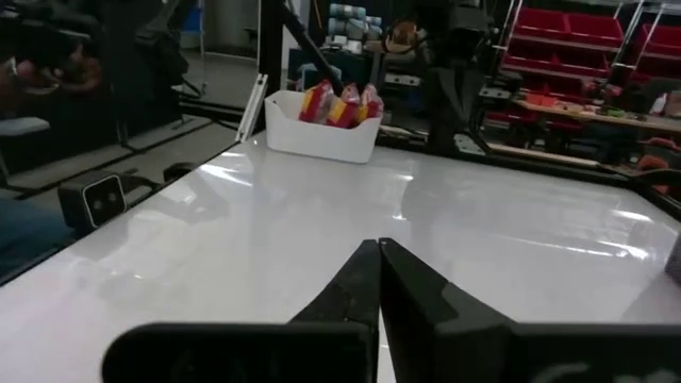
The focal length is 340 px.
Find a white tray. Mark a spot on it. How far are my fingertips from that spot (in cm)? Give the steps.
Where the fingertips would meet: pixel (376, 251), depth ≈ 10.9 cm
White tray: pixel (299, 137), depth ≈ 56.0 cm
Ahead = object depth − fingertip depth = 56.0 − 10.9 = 45.1 cm
Right of the fingertips ≈ -8.1 cm
Down from the fingertips ≈ -10.9 cm
Total distance = √(ahead² + right² + down²) = √(45.1² + (-8.1)² + (-10.9)²) = 47.1 cm
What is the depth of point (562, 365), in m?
0.036
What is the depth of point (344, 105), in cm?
53.8
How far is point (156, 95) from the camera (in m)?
0.739
